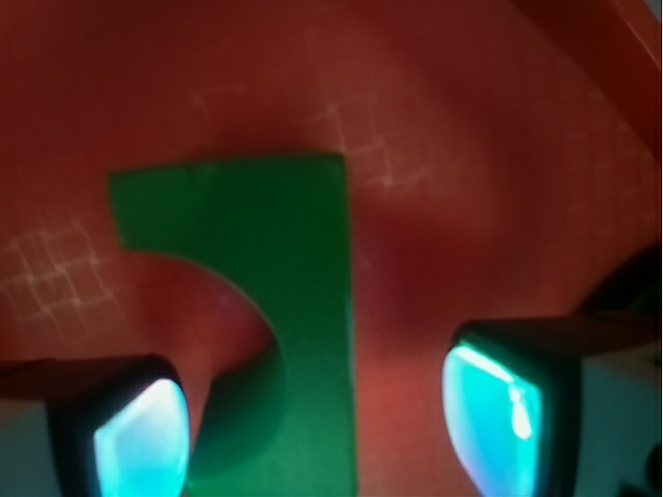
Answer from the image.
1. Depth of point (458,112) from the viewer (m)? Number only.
0.069
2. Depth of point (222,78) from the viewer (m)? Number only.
0.065
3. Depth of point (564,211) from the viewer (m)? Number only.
0.076
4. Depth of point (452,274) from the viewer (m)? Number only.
0.079
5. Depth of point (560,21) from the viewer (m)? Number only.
0.062
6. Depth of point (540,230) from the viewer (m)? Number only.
0.077
